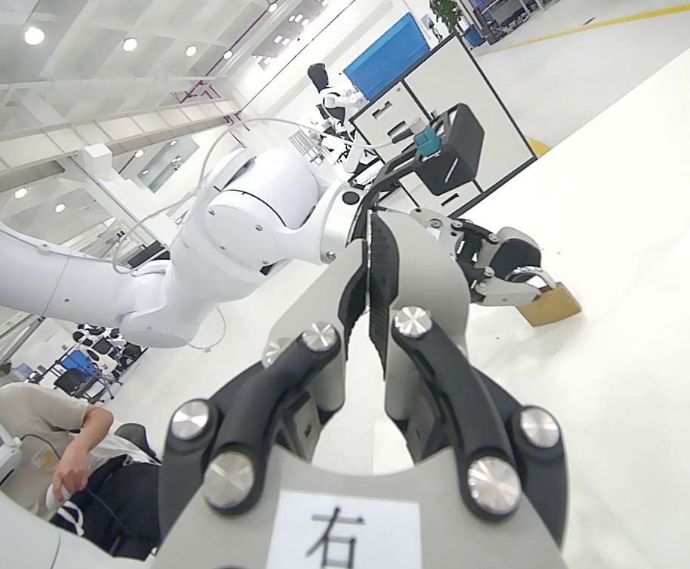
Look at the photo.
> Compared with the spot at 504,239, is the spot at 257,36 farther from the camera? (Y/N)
Y.
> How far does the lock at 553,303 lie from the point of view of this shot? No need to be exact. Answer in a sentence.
By my estimate, the lock at 553,303 is 300 mm from the camera.
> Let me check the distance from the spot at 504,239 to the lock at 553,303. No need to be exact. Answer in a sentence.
The straight-line distance between the spot at 504,239 and the lock at 553,303 is 68 mm.
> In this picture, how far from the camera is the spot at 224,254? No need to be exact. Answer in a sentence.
Along the camera's viewing axis, the spot at 224,254 is 344 mm out.
